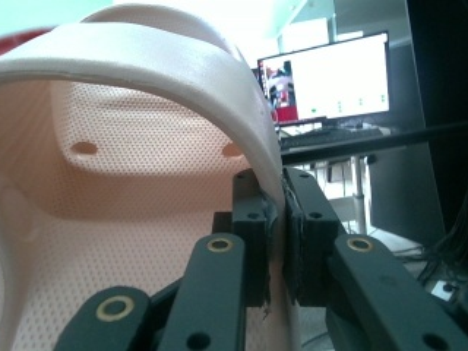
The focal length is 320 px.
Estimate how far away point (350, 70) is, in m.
1.497
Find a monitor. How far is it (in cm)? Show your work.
Pixel: (325, 81)
Opposite edges: (321, 45), (332, 118)
Size in pixels = √((332 − 321)² + (118 − 45)²) = 74 px
True size ≈ 34.9 cm
Depth = focal length × true size ÷ size in pixels = 320 × 34.9 ÷ 74 = 150.9 cm
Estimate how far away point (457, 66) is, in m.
1.027
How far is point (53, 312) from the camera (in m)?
0.132
